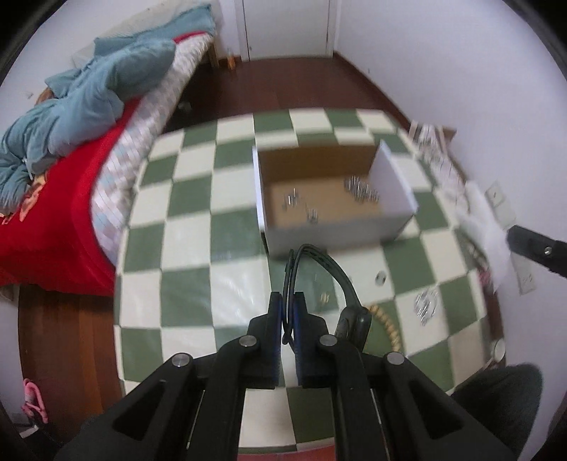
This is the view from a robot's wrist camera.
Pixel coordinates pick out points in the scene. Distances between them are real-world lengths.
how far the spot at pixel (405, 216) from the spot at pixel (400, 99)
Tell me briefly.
approx 1.315 m

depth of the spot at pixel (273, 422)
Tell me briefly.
Somewhere near 0.188 m.

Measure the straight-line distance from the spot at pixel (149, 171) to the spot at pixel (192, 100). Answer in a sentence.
I'd say 1.364 m.

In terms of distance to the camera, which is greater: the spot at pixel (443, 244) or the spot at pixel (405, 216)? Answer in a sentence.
The more distant is the spot at pixel (443, 244).

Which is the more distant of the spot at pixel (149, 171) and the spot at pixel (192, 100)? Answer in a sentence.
It would be the spot at pixel (192, 100).

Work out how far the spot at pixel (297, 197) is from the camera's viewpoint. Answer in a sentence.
It's roughly 0.314 m from the lens.

